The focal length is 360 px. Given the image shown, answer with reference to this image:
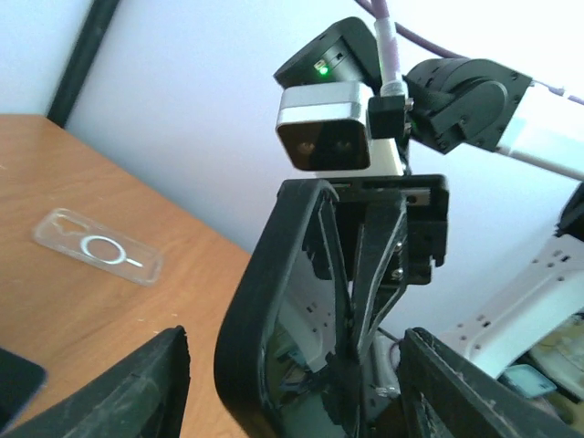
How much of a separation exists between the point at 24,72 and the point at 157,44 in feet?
0.751

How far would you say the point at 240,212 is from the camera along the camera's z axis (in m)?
0.736

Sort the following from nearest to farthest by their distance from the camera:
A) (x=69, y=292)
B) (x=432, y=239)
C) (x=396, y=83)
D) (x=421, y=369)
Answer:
(x=421, y=369), (x=396, y=83), (x=432, y=239), (x=69, y=292)

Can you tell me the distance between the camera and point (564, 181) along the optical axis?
62.4 cm

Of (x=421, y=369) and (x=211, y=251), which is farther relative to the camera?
(x=211, y=251)

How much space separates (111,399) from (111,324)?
1.211 feet

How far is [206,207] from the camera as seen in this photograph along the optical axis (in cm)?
74.3

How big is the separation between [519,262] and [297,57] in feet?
2.099

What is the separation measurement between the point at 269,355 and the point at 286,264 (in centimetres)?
2.2

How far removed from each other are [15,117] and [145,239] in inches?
13.49

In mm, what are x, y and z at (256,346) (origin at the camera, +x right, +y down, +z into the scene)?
(-7, 26, 75)

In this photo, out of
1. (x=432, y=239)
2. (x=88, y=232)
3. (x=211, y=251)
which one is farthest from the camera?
(x=211, y=251)

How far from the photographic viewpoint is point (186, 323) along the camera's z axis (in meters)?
0.451

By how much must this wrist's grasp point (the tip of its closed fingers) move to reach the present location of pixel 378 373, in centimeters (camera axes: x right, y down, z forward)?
(15.2, 23.0, 51.7)

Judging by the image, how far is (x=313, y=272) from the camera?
0.110m

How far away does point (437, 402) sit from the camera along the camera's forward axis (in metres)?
0.078

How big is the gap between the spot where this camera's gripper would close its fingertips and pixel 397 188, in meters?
0.138

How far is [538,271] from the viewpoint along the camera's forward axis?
383 millimetres

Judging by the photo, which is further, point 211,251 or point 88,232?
point 211,251

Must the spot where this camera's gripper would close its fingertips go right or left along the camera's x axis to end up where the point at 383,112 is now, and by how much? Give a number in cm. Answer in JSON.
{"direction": "right", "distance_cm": 4.1}

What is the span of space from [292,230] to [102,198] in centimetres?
56.2

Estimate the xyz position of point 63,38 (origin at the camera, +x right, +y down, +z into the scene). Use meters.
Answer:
(-0.403, -0.324, 0.630)

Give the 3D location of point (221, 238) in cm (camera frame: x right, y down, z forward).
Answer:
(-13.2, 3.6, 69.7)

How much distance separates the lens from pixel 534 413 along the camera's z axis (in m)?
0.055

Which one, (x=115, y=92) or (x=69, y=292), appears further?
(x=115, y=92)

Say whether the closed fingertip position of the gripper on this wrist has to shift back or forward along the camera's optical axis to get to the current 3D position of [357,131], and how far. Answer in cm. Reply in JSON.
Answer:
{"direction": "forward", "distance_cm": 6.6}

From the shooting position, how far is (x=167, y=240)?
1.902 ft
